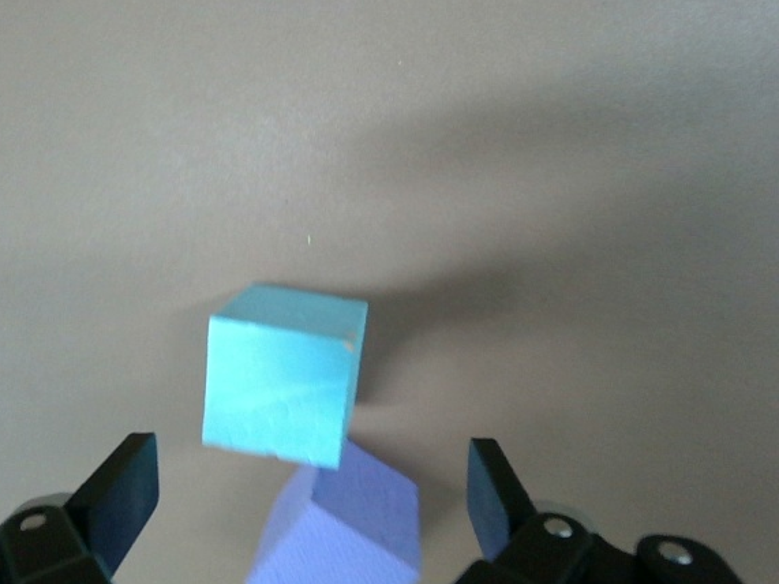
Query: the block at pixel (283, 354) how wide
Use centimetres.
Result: My estimate is 6 cm.
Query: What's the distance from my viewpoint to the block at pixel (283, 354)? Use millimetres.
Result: Estimated at 219 mm.
